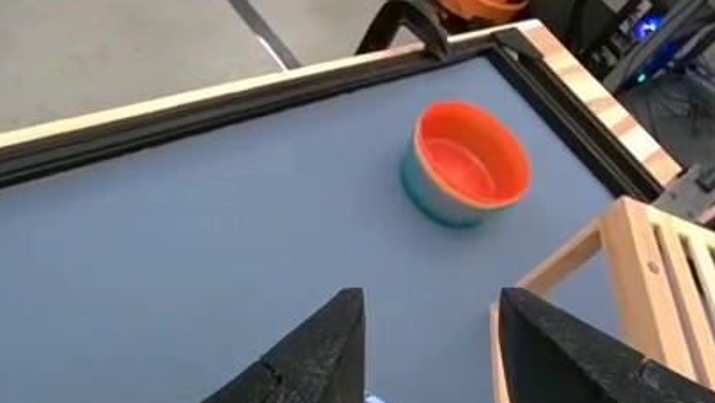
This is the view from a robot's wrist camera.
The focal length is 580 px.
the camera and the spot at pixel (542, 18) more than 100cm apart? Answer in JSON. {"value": true}
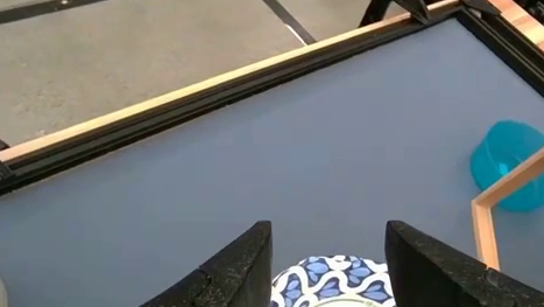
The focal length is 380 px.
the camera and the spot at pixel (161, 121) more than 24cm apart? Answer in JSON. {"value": true}
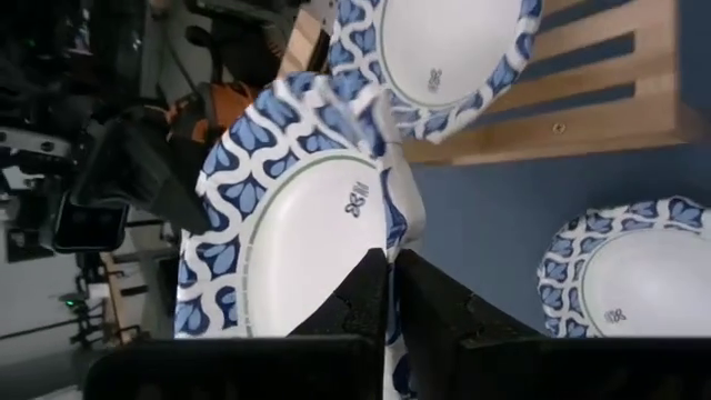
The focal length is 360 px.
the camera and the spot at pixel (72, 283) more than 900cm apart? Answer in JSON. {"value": false}
